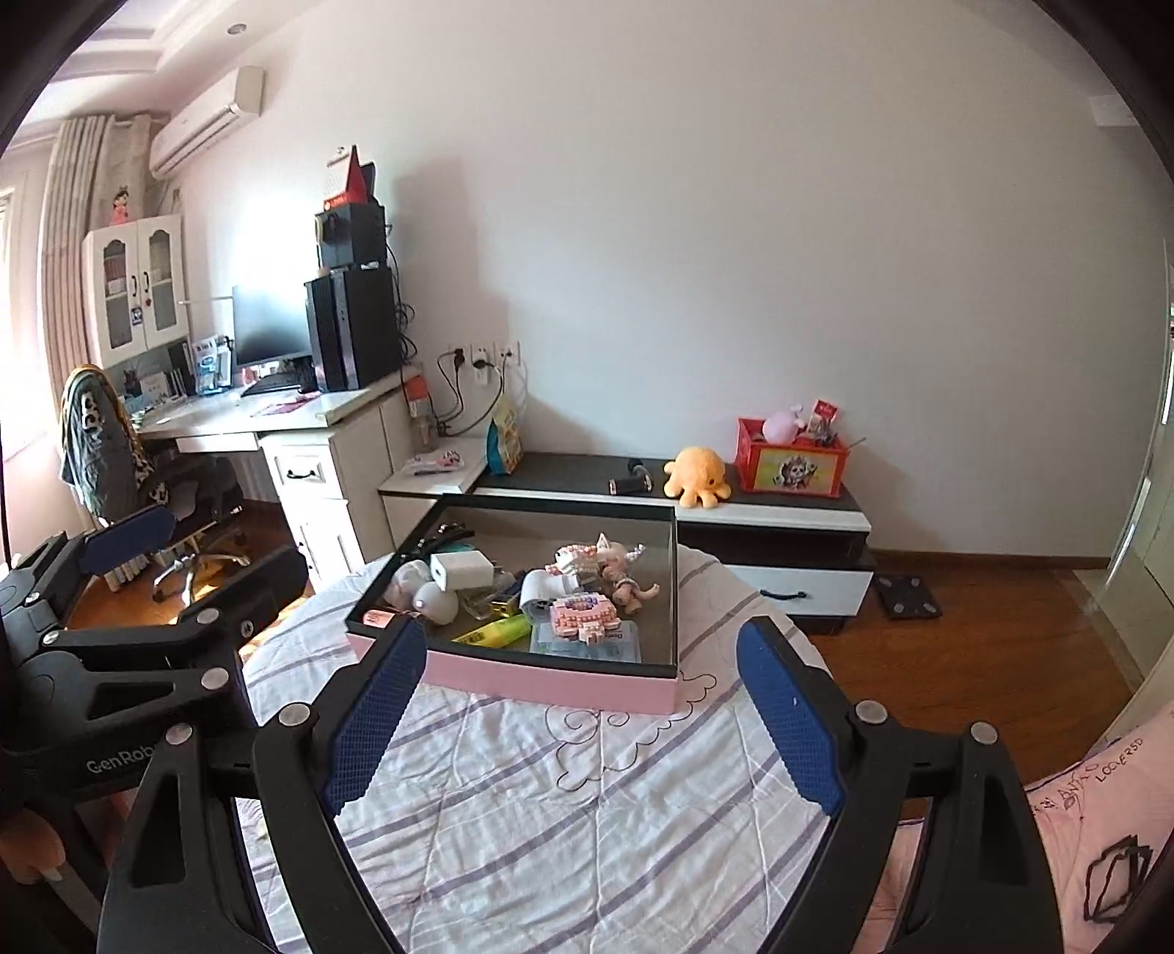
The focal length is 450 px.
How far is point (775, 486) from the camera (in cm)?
126.8
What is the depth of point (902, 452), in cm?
133.7
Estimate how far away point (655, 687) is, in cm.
31.1
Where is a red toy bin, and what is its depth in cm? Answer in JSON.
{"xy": [792, 458], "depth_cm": 121.9}
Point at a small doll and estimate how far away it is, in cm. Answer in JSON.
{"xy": [631, 584], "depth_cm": 42.2}
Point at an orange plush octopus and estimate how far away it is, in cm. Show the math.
Position in the image: (697, 476)
Edges: (667, 477), (726, 477)
Size in pixels = 726 - 667 = 59 px
Physical size ~ 17.0 cm
Depth = focal length * physical size / size in pixels = 450 * 17.0 / 59 = 129.7 cm
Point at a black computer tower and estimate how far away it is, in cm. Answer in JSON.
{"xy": [353, 326], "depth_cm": 113.0}
